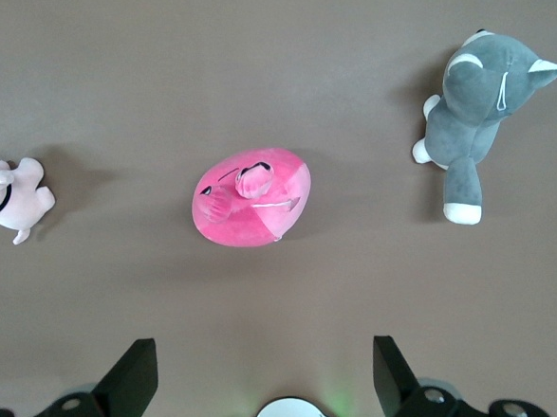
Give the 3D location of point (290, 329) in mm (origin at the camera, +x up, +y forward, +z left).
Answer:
(-228, 690, -24)

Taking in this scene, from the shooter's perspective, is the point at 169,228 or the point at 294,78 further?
the point at 169,228

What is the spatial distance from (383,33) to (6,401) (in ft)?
3.271

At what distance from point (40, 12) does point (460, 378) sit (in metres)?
0.987

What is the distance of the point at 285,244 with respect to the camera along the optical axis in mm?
660

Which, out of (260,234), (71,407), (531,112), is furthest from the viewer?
(531,112)

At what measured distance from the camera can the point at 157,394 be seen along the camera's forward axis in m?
0.732

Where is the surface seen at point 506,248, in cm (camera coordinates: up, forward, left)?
(-7.2, 64.0, -40.8)

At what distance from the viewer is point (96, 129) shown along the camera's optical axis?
0.635 metres

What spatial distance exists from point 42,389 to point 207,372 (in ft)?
1.110

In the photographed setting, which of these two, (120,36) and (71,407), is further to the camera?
(120,36)

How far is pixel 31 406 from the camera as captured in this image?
75.1 centimetres

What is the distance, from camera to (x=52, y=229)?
0.675 meters

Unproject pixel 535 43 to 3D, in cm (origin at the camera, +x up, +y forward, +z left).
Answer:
(26.5, 57.1, -41.2)

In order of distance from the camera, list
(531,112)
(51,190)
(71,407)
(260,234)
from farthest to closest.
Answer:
(51,190) > (531,112) > (260,234) > (71,407)

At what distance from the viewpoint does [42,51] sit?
614 mm

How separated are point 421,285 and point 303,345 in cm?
24.8

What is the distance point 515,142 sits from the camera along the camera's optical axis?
604mm

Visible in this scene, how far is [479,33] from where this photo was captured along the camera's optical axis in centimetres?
50.7

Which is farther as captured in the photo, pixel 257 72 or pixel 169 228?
pixel 169 228

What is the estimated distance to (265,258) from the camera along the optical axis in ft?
2.185

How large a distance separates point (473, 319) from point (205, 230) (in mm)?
521

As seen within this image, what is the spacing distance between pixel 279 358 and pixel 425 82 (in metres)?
0.561
